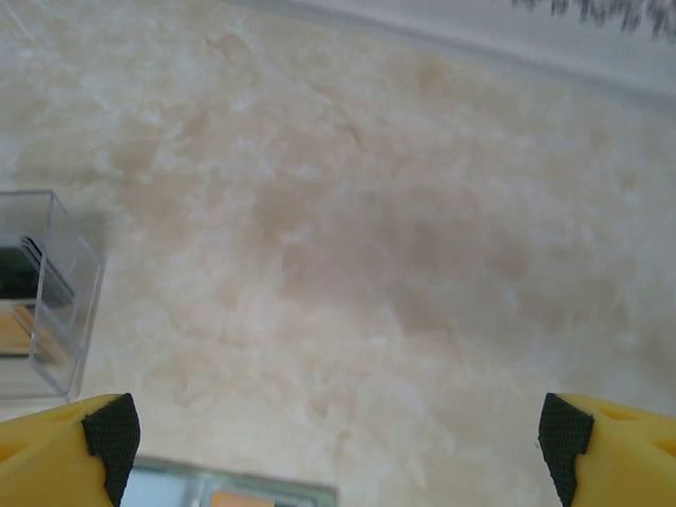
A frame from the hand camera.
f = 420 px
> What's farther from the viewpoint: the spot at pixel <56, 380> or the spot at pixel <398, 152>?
The spot at pixel <398, 152>
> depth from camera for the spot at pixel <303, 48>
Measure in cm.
38.8cm
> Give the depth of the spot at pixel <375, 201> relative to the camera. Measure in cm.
31.9cm
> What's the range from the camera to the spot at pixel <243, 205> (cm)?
31.8cm
